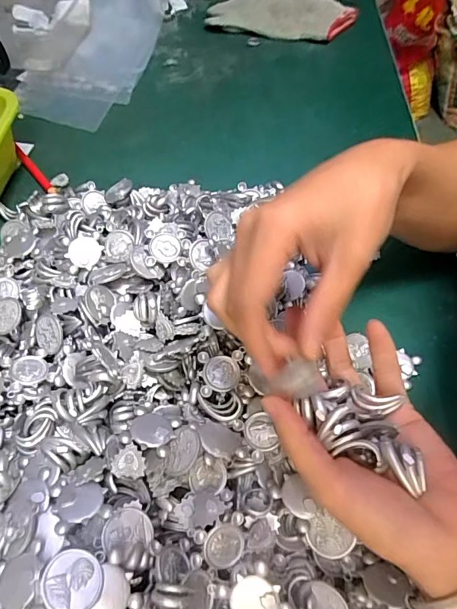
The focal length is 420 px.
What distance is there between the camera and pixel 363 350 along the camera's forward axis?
346 mm

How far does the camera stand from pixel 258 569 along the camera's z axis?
0.218m

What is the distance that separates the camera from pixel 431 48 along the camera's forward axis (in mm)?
1650

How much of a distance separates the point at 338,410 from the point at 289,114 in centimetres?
42.3

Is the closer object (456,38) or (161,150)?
(161,150)

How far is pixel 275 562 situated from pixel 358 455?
87 millimetres

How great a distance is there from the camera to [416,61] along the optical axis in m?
1.663

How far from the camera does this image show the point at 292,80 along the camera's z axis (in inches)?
22.53

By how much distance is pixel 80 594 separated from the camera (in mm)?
189

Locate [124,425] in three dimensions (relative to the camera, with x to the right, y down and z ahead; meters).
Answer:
(-0.066, 0.078, 0.254)

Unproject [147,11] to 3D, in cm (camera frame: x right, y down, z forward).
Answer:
(-12.2, -42.4, 63.9)

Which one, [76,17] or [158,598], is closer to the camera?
[158,598]

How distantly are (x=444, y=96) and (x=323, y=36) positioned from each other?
1.353 m

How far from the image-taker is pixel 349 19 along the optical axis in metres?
0.623

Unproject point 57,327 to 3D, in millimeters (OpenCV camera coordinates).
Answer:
(-123, 17, 288)

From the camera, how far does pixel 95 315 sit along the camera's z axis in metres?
0.295

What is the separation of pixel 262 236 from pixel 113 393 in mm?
150

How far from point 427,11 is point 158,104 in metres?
1.292

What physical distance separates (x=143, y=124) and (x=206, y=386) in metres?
0.376

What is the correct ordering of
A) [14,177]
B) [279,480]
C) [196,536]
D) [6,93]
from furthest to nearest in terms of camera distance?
[14,177] > [6,93] > [279,480] > [196,536]

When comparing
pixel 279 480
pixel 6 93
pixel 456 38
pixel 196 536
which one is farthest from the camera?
pixel 456 38

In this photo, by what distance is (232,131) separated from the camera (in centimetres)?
52.3

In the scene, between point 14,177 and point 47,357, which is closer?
point 47,357
